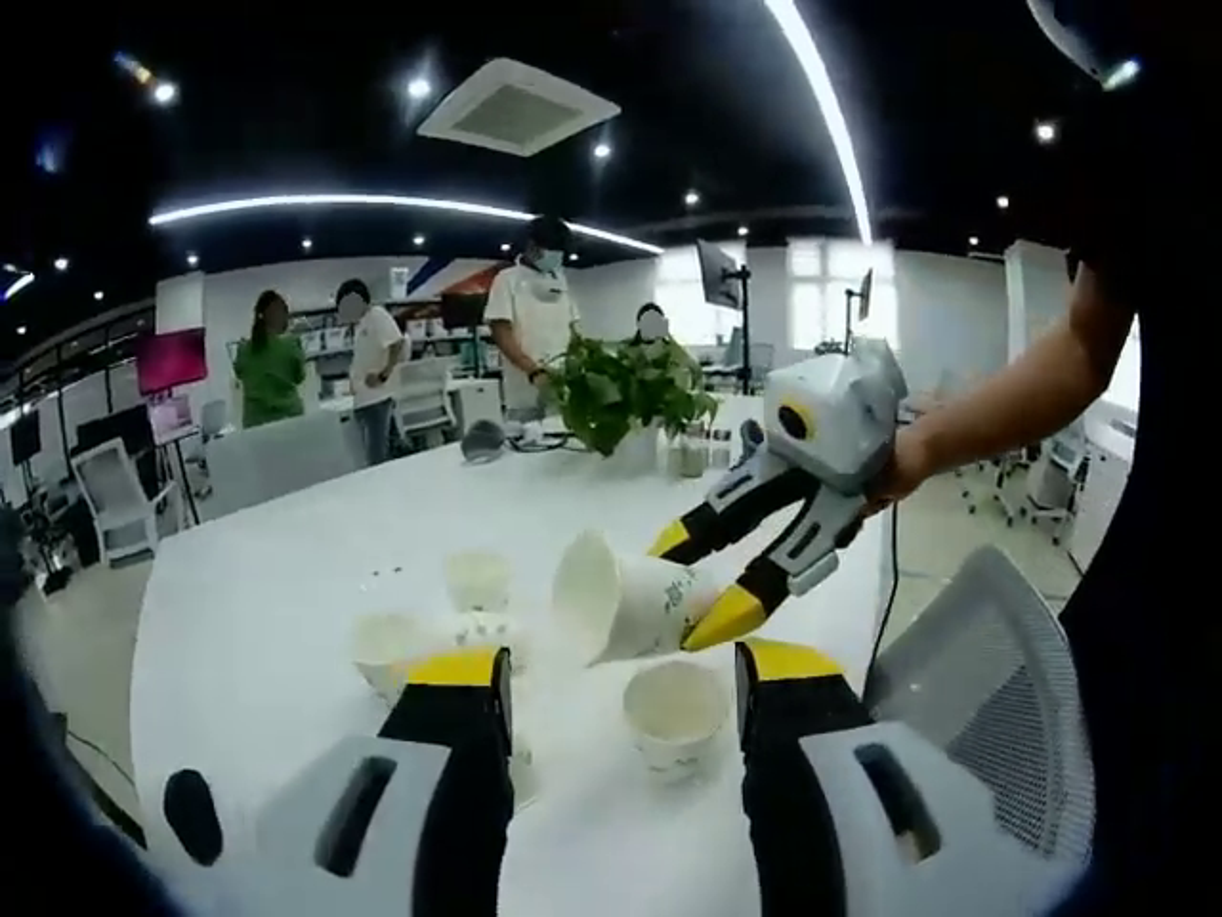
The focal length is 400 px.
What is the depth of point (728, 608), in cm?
20.6
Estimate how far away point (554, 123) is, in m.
1.939
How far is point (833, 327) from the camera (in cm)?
488.5
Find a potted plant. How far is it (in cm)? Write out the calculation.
Position in the image: (621, 392)
Edge pixels: (556, 407), (694, 361)
Apparent size = √((694 - 556)² + (407 - 361)²) = 145 px
Real size ≈ 32.5 cm
Depth = focal length · real size / apparent size = 400 · 32.5 / 145 = 89.7 cm
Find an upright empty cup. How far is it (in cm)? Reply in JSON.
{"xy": [673, 711], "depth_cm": 23.1}
